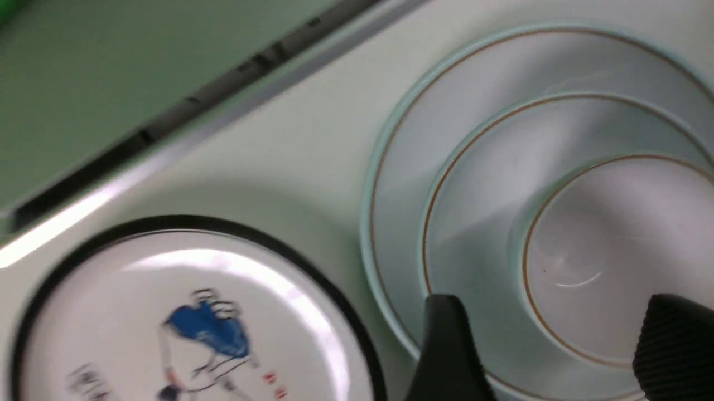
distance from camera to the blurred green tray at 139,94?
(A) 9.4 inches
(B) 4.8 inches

(A)

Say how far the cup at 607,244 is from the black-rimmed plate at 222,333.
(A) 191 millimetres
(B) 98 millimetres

(A)

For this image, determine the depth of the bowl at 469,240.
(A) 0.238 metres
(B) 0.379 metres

(A)

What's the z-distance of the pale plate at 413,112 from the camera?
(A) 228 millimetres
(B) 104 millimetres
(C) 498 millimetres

(A)

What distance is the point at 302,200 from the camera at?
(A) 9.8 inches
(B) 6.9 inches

(A)

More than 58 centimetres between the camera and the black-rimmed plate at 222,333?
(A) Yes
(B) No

(B)

